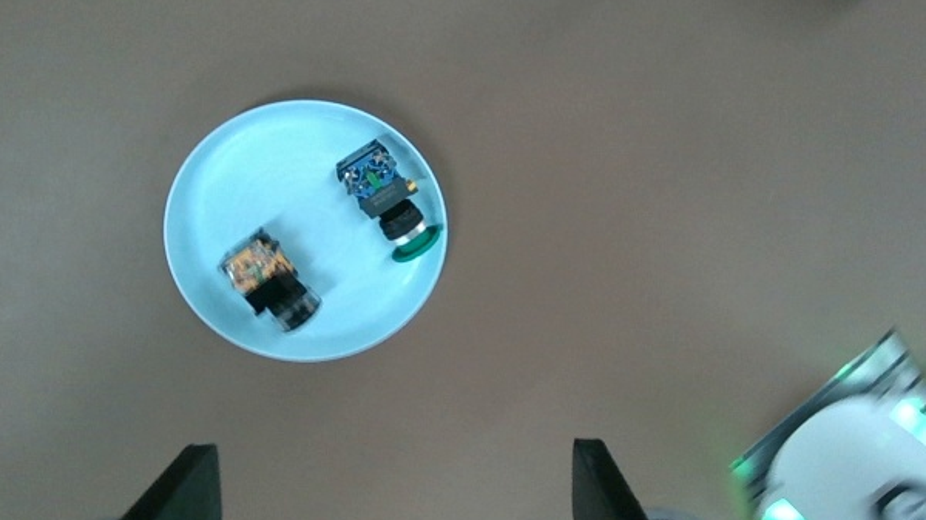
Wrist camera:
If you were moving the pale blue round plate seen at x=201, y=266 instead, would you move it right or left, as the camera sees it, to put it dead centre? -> Right.
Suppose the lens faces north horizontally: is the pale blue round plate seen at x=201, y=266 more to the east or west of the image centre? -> West.
